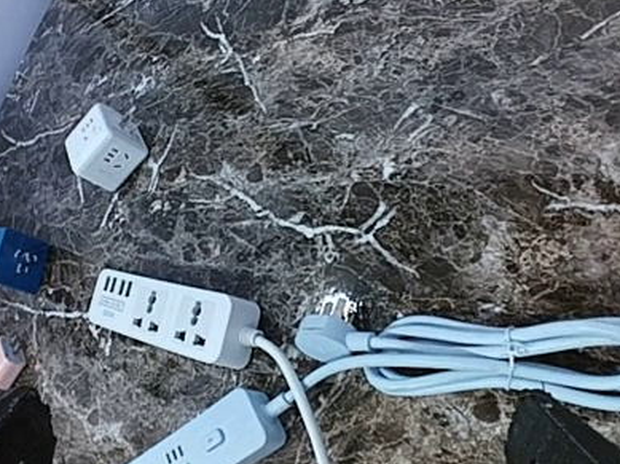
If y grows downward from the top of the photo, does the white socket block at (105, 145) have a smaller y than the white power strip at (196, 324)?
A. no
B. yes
B.
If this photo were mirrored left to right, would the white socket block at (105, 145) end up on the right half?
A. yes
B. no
A.
